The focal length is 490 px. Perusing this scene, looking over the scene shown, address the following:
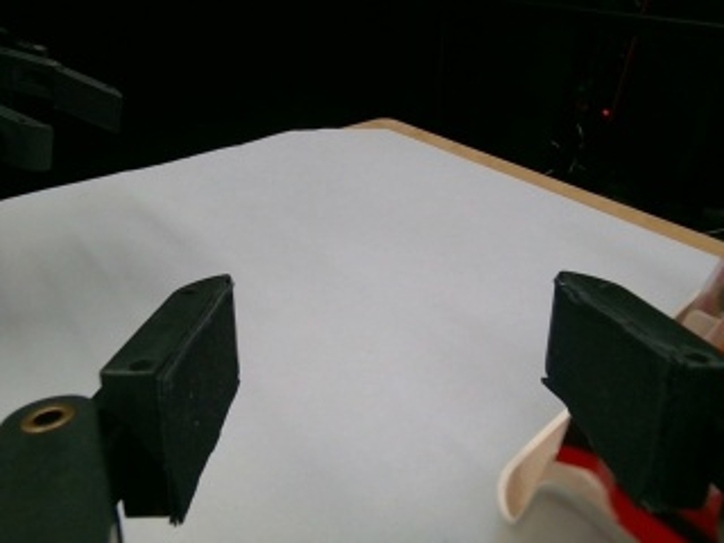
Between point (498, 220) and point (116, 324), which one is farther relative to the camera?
point (498, 220)

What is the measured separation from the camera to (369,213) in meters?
0.461

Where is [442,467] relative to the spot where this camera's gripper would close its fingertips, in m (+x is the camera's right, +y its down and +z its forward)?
(0.033, 0.091, 0.133)

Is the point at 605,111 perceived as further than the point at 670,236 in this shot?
Yes

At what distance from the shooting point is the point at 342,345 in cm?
31.5

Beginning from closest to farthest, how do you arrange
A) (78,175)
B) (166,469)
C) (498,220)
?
(166,469) < (498,220) < (78,175)

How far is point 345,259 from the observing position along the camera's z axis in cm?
39.7

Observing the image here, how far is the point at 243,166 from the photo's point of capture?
54.0 centimetres

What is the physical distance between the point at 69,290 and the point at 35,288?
2.6 cm

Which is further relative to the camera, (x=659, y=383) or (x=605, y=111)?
(x=605, y=111)

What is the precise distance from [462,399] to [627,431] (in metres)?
0.213

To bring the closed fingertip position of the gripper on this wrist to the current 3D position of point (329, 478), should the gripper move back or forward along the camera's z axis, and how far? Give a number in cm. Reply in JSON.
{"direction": "forward", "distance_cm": 12.6}

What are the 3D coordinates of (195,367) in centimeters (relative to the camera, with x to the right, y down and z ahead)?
(-2.6, 1.5, 7.5)

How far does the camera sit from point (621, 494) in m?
0.134

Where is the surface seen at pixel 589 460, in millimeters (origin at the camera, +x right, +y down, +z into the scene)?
(64, 54, 140)

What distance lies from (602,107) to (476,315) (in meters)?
1.929

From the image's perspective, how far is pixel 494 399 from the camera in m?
0.282

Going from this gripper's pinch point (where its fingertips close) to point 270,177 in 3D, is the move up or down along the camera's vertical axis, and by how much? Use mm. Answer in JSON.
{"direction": "up", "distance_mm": 106}

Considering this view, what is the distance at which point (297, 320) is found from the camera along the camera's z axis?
0.333 m

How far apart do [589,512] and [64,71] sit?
12.92 inches

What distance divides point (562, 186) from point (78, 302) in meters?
0.488

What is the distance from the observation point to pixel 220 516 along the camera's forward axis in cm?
22.1

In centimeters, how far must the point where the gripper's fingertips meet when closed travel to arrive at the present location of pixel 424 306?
24.0

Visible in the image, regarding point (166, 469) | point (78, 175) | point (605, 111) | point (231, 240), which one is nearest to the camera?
point (166, 469)

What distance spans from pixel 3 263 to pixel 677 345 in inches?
17.71

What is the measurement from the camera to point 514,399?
0.926ft

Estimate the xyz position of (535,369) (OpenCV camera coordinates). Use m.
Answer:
(0.105, 0.060, 0.302)
